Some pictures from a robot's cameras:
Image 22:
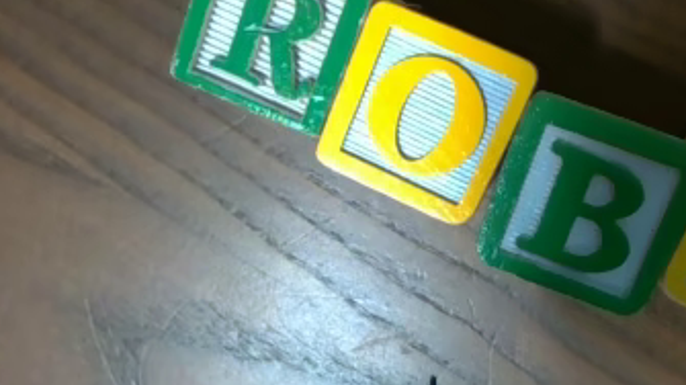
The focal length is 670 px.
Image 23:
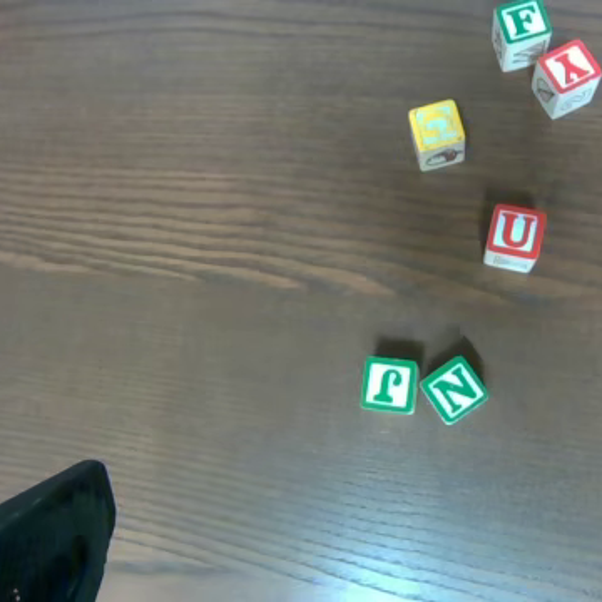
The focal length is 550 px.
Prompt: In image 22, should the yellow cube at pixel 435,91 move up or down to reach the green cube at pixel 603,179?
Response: down

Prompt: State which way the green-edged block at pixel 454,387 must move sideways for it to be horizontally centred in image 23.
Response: left

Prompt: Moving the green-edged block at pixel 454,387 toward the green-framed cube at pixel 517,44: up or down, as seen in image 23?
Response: up

